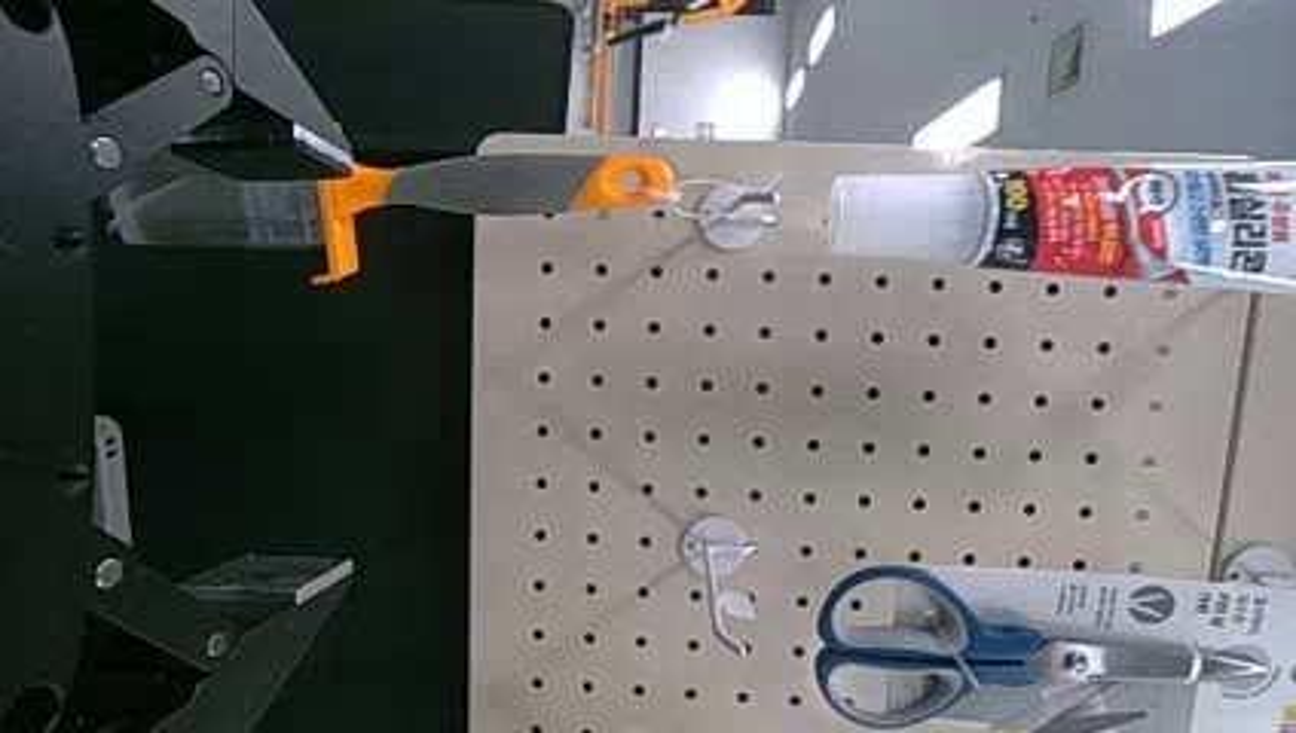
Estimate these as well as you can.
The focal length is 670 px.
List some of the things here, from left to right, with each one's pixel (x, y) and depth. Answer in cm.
beige pegboard: [637, 377]; 34.9 cm
white wall hook: [713, 548]; 35.2 cm
white wall hook: [732, 218]; 33.5 cm
blue handled scissors: [949, 655]; 26.1 cm

